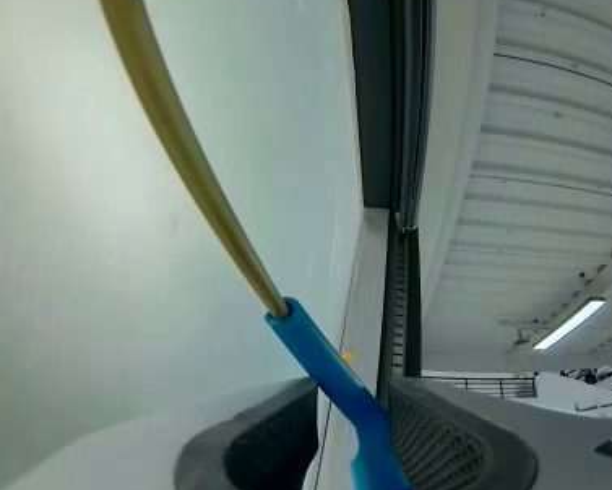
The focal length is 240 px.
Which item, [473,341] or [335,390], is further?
[473,341]

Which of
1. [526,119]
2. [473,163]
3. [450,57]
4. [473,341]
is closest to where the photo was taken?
[450,57]

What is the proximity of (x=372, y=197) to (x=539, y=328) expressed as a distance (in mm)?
3435

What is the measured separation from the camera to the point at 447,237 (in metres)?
1.434

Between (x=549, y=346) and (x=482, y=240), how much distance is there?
2241mm

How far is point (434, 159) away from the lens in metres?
1.029

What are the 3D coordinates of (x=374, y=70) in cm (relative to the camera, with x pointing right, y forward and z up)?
(7.9, 27.4, 22.8)

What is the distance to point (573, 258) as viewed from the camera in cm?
135.6

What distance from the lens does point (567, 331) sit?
5.541ft

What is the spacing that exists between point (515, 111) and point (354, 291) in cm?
137.8

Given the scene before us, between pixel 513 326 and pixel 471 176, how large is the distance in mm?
2337

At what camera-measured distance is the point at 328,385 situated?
91 millimetres

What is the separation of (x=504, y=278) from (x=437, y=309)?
791 mm

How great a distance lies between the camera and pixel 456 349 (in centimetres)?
299.4

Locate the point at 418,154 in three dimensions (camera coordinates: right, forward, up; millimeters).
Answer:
(157, 318, 133)

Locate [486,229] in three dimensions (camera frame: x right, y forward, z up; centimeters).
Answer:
(129.6, 148.0, 13.3)

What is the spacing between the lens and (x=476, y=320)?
232.0 centimetres

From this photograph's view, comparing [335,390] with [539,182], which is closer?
[335,390]

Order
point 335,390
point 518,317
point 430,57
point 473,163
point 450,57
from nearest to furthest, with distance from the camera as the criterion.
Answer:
point 335,390
point 430,57
point 450,57
point 473,163
point 518,317

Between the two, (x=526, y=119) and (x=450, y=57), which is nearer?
(x=450, y=57)

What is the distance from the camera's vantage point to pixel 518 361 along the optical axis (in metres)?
2.578

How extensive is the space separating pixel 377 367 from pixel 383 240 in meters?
0.216

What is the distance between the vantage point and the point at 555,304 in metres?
1.779
